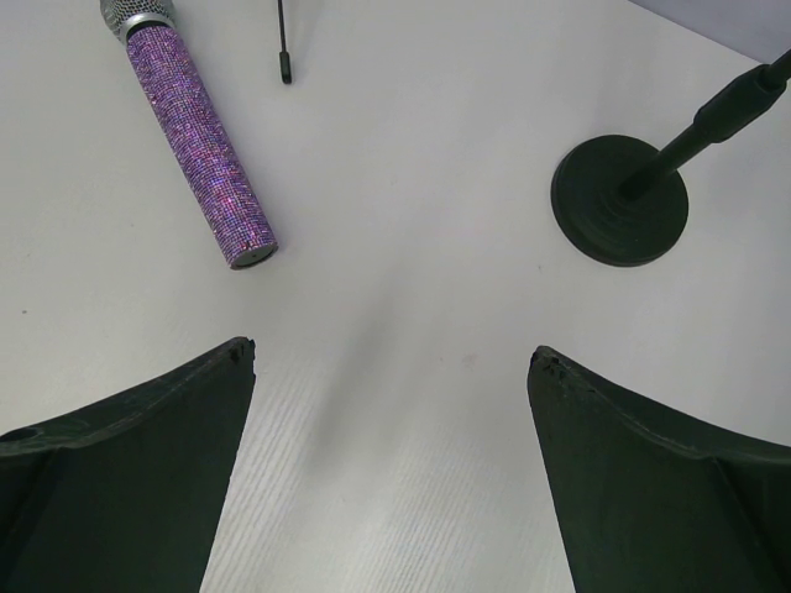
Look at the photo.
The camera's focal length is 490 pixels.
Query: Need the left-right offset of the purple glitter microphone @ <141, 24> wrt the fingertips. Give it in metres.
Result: 0.180 metres to the left
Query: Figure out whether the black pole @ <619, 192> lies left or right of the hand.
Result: right
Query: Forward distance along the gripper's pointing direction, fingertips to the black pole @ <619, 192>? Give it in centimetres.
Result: about 22.0 centimetres
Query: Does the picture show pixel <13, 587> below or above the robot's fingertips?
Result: below
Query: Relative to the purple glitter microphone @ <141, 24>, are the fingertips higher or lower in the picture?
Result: lower
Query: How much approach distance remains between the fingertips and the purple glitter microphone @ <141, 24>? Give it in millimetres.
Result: about 283 millimetres
